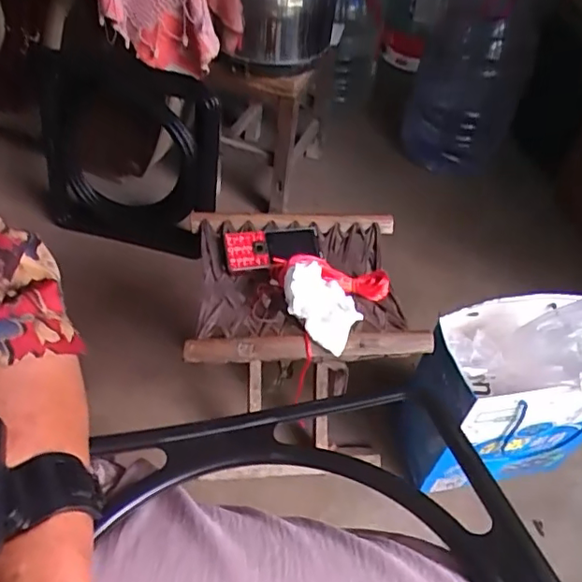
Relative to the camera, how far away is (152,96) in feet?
3.42

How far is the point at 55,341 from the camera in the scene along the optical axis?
351 millimetres

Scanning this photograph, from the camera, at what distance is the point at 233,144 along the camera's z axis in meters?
1.25

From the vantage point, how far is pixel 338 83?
1645 mm

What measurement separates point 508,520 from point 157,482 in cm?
21.6

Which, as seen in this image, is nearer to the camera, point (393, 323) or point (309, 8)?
point (393, 323)

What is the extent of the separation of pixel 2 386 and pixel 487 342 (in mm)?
555

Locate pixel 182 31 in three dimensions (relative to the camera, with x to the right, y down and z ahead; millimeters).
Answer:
(-179, -429, 939)

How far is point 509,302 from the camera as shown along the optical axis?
756 millimetres

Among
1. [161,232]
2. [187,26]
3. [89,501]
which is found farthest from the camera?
[161,232]

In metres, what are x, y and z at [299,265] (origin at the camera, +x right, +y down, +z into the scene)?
(0.011, -0.032, 0.703)

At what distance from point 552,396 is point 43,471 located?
577 mm

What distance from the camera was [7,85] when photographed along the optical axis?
114.4 cm

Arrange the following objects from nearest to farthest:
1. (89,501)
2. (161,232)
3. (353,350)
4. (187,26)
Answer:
1. (89,501)
2. (353,350)
3. (187,26)
4. (161,232)

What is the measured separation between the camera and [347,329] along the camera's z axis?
65.1cm

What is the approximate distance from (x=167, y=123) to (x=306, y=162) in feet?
1.88

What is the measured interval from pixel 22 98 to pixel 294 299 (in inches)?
32.39

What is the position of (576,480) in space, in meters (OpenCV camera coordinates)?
(0.453, 0.300, 0.899)

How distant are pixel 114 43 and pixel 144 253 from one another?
0.41 meters

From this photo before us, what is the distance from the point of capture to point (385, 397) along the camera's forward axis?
41.9 centimetres

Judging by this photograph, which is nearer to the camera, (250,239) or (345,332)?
(345,332)

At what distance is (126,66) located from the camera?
3.314 feet

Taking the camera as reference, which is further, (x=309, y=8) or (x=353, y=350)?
(x=309, y=8)
